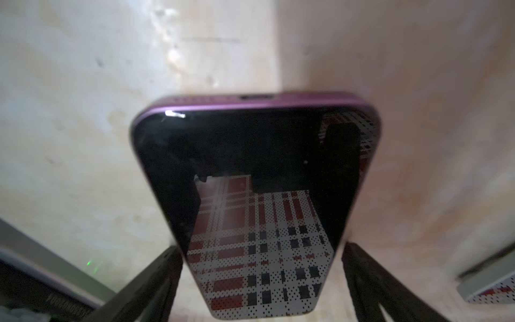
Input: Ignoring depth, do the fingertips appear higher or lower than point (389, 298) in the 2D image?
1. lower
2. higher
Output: 2
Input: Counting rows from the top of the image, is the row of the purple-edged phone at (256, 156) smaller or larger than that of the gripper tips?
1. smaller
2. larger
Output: 1
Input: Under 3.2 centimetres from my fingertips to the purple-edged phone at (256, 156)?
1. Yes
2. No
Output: 2
